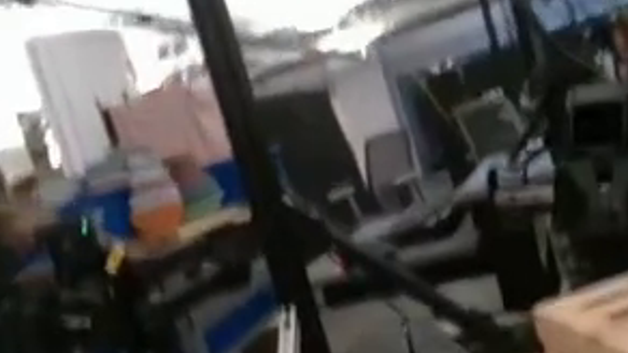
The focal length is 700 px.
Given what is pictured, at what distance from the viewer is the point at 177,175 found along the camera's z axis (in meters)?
2.79

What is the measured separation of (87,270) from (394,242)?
56.2cm

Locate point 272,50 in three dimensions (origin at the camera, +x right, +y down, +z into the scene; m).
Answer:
(-0.301, -0.904, 5.168)

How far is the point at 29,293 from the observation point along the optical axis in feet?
2.77

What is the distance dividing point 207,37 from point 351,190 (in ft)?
14.29

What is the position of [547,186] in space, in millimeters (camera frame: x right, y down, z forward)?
(199, 9, 586)

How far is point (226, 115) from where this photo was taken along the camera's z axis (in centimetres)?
81.8

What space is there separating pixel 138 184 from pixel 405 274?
78.52 inches

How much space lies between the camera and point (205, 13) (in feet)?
2.65

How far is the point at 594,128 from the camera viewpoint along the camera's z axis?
58.7cm

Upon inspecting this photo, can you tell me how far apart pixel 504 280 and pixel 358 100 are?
4113 millimetres

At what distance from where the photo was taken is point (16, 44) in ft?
13.40

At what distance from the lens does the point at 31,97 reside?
160.49 inches

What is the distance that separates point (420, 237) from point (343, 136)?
13.002 feet

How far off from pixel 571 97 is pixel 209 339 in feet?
7.36

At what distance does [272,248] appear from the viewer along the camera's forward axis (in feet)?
2.71

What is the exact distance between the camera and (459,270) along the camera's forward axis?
113.5 centimetres

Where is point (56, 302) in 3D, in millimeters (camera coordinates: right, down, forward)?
(-316, 156, 854)
